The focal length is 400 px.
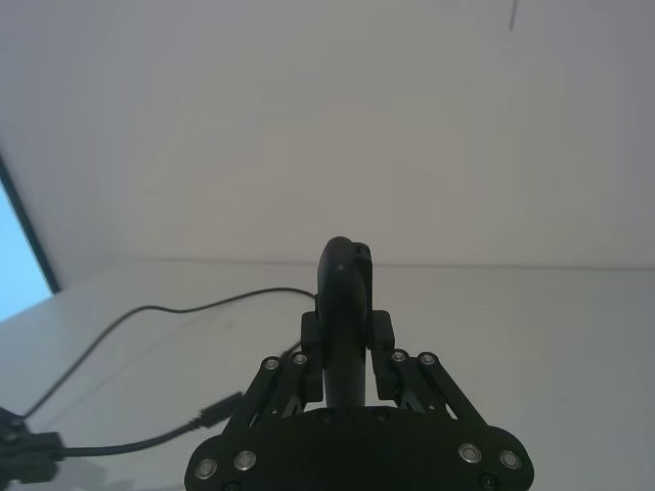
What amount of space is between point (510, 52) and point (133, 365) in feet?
2.06

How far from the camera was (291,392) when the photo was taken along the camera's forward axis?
136 millimetres

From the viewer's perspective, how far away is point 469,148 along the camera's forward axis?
1.874 ft

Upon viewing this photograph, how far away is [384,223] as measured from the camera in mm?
672

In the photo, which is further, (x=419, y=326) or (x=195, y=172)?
(x=195, y=172)

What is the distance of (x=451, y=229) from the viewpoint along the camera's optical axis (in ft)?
2.10

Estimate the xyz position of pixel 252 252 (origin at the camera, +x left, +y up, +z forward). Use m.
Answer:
(0.152, -0.013, 0.793)

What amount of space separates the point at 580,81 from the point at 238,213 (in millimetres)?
569

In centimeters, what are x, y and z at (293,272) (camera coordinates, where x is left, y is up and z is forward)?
(6.3, -4.7, 69.6)

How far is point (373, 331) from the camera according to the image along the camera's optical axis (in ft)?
0.53

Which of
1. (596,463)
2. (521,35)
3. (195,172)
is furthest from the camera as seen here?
(195,172)

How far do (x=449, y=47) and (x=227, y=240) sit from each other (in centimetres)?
52.1

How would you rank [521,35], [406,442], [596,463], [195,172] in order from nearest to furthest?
[406,442] → [596,463] → [521,35] → [195,172]

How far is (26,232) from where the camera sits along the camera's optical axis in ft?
3.27

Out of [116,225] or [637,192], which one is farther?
[116,225]

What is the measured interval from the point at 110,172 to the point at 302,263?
453 millimetres

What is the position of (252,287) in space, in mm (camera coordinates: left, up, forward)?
(127, -70, 665)

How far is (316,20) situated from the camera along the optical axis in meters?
0.57

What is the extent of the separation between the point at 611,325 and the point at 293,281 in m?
0.44

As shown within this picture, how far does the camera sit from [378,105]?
58.2cm

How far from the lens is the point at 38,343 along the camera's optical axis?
598mm

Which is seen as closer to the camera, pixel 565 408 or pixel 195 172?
pixel 565 408

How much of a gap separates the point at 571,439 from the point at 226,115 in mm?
637
